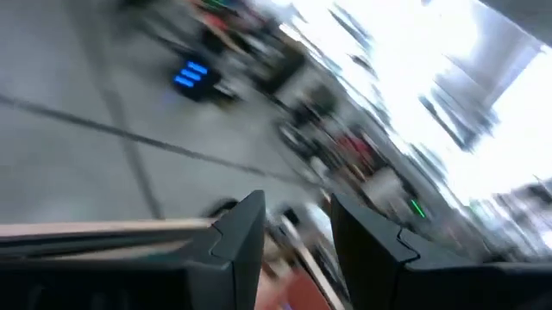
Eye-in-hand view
<question>I want to know how far the point at (441, 63) is from the camera. Answer in cm. Round it. Say it as you would aloud.</question>
<answer>Three hundred fifty centimetres.</answer>
<question>Depth of the point at (366, 190) from the viewer? Answer in cm. Round it. Say it as you would aloud.</question>
<answer>Three hundred eighty-seven centimetres.</answer>
<question>The point at (366, 190) to the point at (263, 207), how far? Answer in cm. Round it. Say it as you would aloud.</question>
<answer>Four hundred centimetres.</answer>
<question>Now find how far the point at (373, 60) is from the point at (441, 63). Answer in cm. Round it. Say it as you would aloud.</question>
<answer>Eighty-five centimetres.</answer>
<question>Tell me which of the point at (289, 133) and the point at (484, 132) is more distant from the lens.</question>
<answer>The point at (289, 133).</answer>
<question>How far into the scene is the point at (373, 60), counting from the camera? Answer in cm. Round it. Say it as you would aloud.</question>
<answer>Three hundred ninety-five centimetres.</answer>
<question>Checking: how far is the point at (511, 46) from my camera right now? Answer in cm. Round it. Say it as you would aloud.</question>
<answer>Three hundred eight centimetres.</answer>
